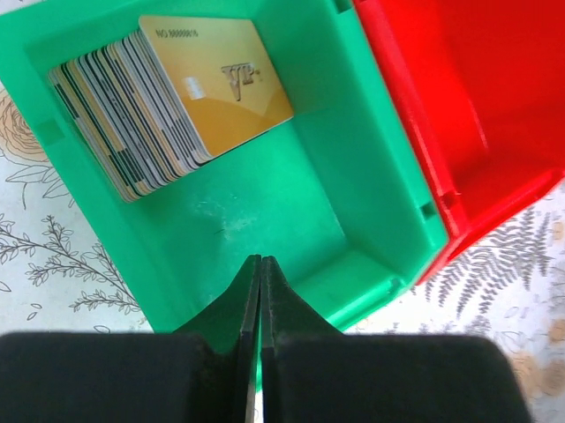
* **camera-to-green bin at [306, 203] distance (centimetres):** 22.6
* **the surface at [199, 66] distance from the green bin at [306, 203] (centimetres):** 10.4
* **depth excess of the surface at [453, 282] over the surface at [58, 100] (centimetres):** 14.4
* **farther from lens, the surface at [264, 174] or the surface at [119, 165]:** surface at [264, 174]
